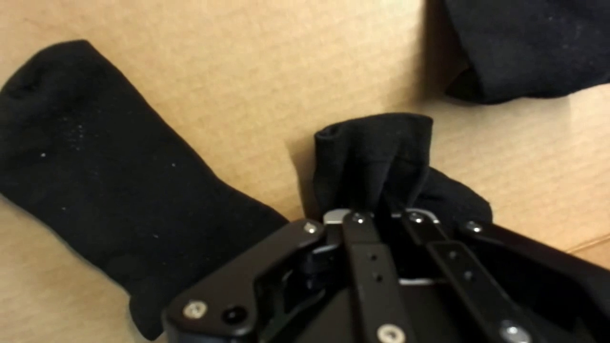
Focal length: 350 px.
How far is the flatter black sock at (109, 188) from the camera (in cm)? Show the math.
Actual size ≈ 7.2 cm
Edges: (60, 238), (170, 128)
Size in the image = √((170 − 60)² + (238 − 128)²) = 156 px
Distance = focal length × actual size ÷ size in the image = 350 × 7.2 ÷ 156 = 16.2 cm
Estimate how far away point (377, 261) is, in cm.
9.6
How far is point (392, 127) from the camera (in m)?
0.148
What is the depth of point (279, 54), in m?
0.164
